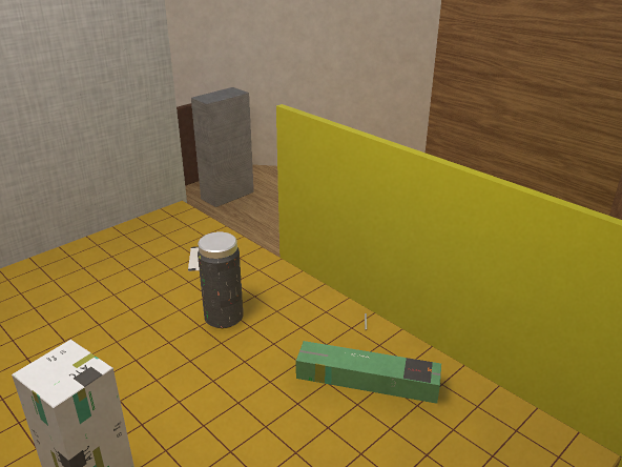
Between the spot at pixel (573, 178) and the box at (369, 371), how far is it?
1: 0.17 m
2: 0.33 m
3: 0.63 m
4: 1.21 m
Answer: 4
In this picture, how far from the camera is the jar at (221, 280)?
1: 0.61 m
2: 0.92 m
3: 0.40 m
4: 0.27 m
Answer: 2
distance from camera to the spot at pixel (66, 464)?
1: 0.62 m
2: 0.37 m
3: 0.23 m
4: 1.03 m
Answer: 1
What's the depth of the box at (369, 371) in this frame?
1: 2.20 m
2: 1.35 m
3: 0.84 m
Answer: 3
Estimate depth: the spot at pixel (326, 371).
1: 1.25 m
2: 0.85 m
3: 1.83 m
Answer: 2
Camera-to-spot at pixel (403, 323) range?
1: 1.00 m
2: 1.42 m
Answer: 2
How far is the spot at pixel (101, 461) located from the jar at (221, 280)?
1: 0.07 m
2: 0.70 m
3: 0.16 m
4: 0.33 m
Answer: 4
